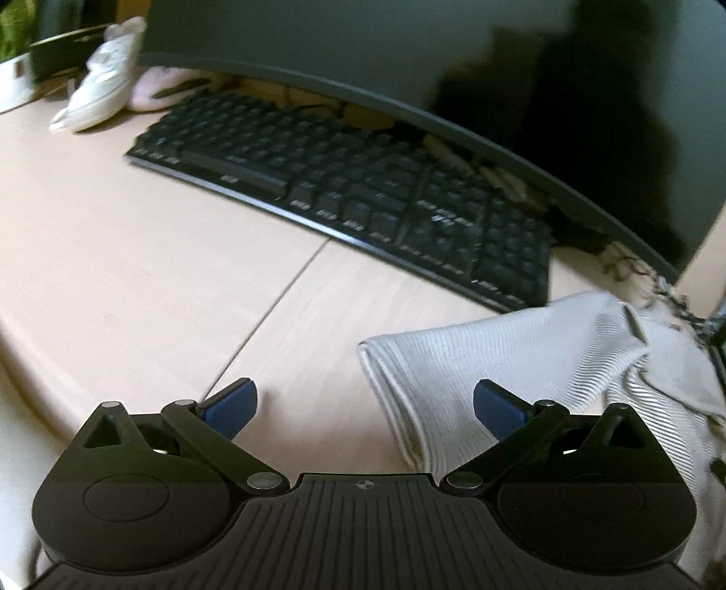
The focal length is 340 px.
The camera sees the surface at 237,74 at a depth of 299mm.
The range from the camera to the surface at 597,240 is 428mm.
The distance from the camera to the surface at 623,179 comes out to 251mm.
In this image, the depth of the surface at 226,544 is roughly 41mm.
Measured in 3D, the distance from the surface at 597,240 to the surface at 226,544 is 555mm.
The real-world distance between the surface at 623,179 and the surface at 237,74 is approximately 423mm.
